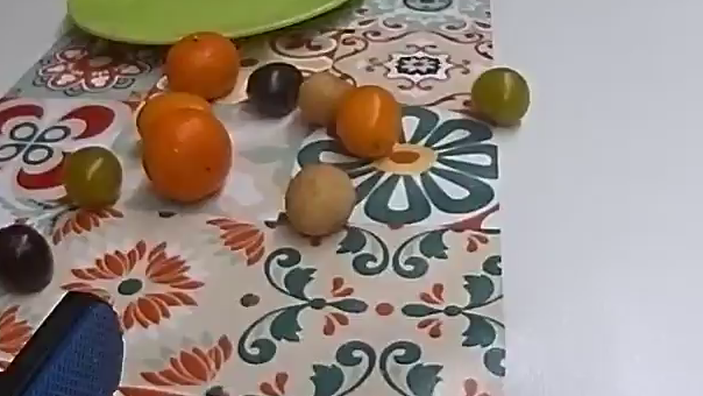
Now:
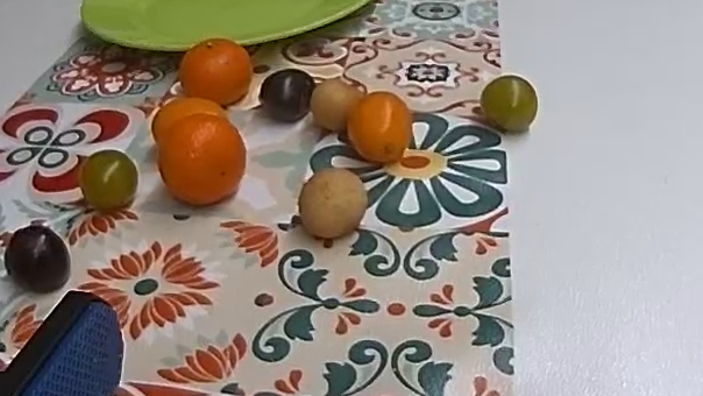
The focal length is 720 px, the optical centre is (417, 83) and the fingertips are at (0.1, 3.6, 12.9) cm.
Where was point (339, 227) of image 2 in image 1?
[327, 224]
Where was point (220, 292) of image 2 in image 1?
[205, 292]
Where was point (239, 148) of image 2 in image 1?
[225, 143]
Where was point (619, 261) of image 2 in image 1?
[614, 259]
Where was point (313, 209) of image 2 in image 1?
[300, 205]
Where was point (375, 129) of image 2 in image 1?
[363, 124]
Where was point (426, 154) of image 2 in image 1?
[416, 148]
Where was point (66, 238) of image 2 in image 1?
[50, 237]
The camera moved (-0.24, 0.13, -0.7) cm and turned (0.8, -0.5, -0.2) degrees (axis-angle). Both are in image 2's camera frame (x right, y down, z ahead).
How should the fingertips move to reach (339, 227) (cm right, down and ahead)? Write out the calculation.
Match in image 1: (327, 224)
Lens distortion: small
With the camera's turn undone = (327, 224) rotated by (-0.8, 0.5, 0.2) degrees = (333, 234)
Parallax in y = 234 - 227 = 7 px, too small to triangulate
Depth by eye ≈ 28.2 cm
Right of the camera = (x - centre x) × depth / focal length = (339 - 417) × 28.2 / 720 = -3.1 cm
Down from the camera = (y - centre y) × depth / focal length = (227 - 83) × 28.2 / 720 = 5.6 cm
From the fingertips = (right, down, depth) - fingertips = (-3.1, 5.6, 28.2) - (0.1, 3.6, 12.9) = (-3.2, 2.0, 15.3) cm
Would the fingertips close on that exact spot? no
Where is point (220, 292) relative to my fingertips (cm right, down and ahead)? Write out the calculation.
Match in image 1: (205, 292)
Lens distortion: too large to triangulate
Depth by eye ≈ 26.0 cm
Right of the camera ≈ -7.5 cm
Down from the camera ≈ 8.0 cm
From the fingertips = (right, down, depth) - fingertips = (-7.5, 8.0, 26.0) - (0.1, 3.6, 12.9) = (-7.6, 4.4, 13.1) cm
Would the fingertips close on that exact spot? no
